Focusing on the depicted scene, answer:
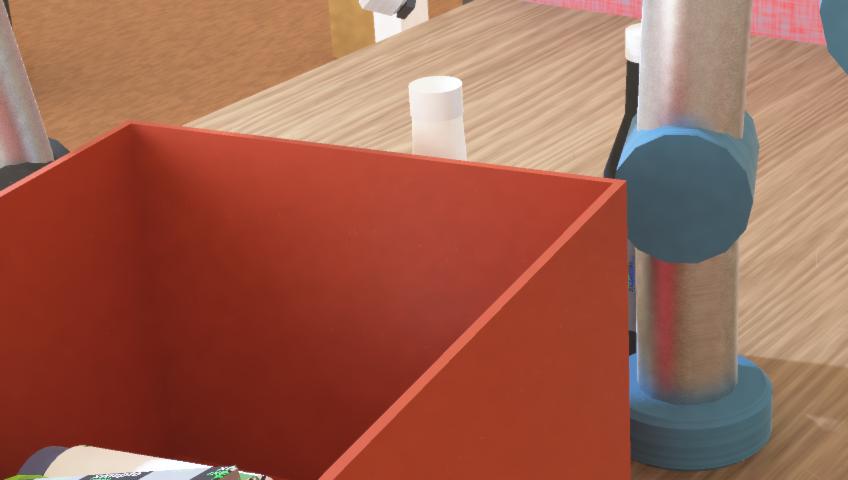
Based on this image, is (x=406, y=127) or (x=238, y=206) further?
(x=406, y=127)

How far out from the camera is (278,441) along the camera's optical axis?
999 mm

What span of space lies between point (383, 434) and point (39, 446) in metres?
0.354

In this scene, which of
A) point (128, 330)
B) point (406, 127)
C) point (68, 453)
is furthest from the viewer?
point (406, 127)

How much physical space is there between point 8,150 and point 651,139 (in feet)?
1.335

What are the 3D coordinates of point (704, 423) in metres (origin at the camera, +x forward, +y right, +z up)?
(0.979, 0.163, -0.106)

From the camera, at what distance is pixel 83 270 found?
0.933m

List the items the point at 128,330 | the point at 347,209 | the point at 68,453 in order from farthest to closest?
the point at 128,330 > the point at 347,209 > the point at 68,453

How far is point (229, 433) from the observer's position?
3.328 feet

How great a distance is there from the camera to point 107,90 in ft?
12.244

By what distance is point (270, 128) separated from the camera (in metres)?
1.587

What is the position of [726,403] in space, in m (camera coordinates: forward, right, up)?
(0.995, 0.178, -0.096)

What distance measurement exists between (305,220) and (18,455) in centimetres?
19.9

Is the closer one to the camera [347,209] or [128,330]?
[347,209]

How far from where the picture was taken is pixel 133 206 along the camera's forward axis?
0.967 m

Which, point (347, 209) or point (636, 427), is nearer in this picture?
point (347, 209)

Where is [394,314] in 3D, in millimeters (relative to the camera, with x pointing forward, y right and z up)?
(922, -16, -41)

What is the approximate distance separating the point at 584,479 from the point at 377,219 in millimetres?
180

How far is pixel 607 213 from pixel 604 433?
11.7 cm

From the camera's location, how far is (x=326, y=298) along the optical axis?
94.0cm

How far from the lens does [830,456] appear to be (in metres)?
1.000

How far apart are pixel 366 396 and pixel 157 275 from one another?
0.146m

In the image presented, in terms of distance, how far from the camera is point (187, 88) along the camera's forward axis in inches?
146.07
